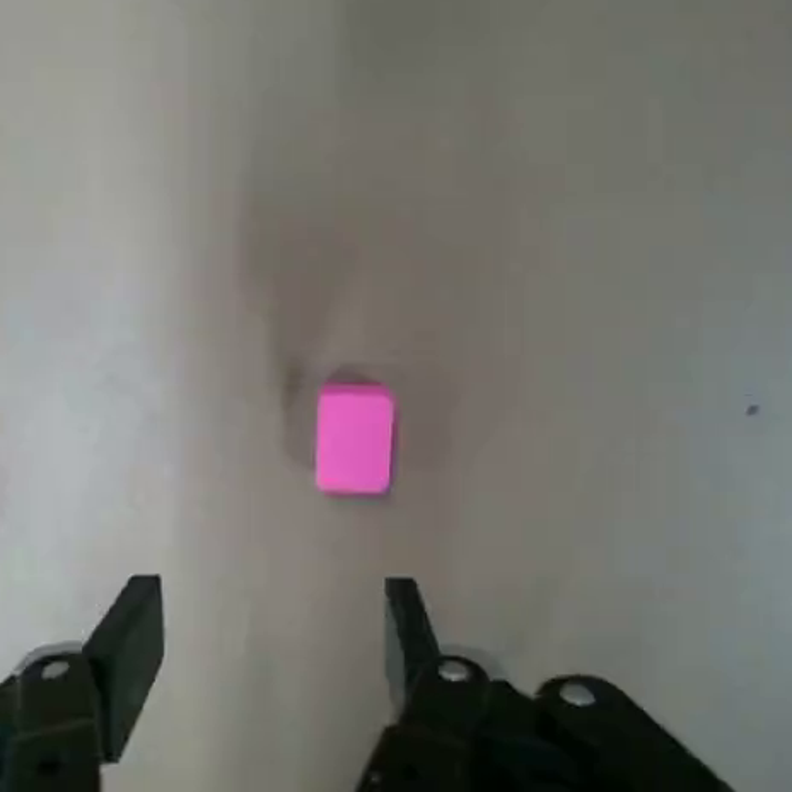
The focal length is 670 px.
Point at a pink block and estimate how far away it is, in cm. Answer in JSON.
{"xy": [354, 436], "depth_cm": 20.9}
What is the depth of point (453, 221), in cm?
20.3
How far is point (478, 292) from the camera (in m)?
0.208
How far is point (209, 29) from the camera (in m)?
0.192
